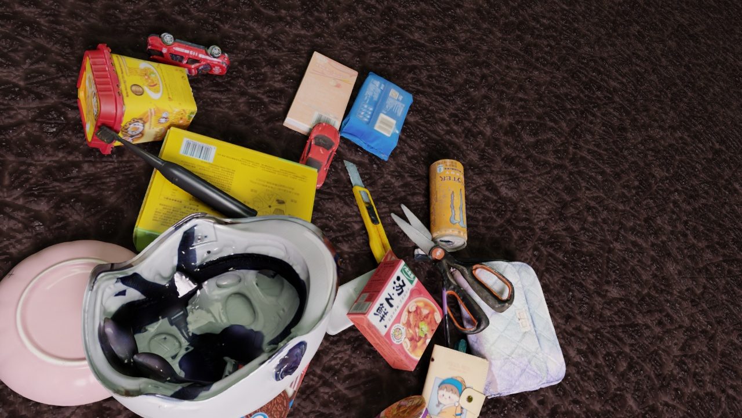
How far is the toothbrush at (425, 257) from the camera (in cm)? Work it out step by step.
Edge pixels: (413, 255), (508, 260)
True span across the line of sight ≈ 15.2 cm
Apparent span = √((508 − 413)² + (260 − 255)²) = 95 px
Focal length ≈ 530 px
Distance from the camera = focal length × true span ÷ apparent span = 530 × 15.2 ÷ 95 = 84.8 cm
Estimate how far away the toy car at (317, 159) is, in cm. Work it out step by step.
Edge pixels: (338, 131), (316, 188)
True span across the line of sight ≈ 9.3 cm
Apparent span = √((338 − 316)² + (188 − 131)²) = 61 px
Distance from the camera = focal length × true span ÷ apparent span = 530 × 9.3 ÷ 61 = 80.8 cm
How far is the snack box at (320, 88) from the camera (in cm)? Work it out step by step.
Edge pixels: (337, 62), (305, 135)
True span across the line of sight ≈ 13.2 cm
Apparent span = √((337 − 305)² + (135 − 62)²) = 80 px
Distance from the camera = focal length × true span ÷ apparent span = 530 × 13.2 ÷ 80 = 87.5 cm
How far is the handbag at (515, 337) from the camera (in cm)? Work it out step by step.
Edge pixels: (490, 261), (527, 391)
True span across the line of sight ≈ 20.2 cm
Apparent span = √((527 − 490)² + (391 − 261)²) = 135 px
Distance from the camera = focal length × true span ÷ apparent span = 530 × 20.2 ÷ 135 = 79.3 cm
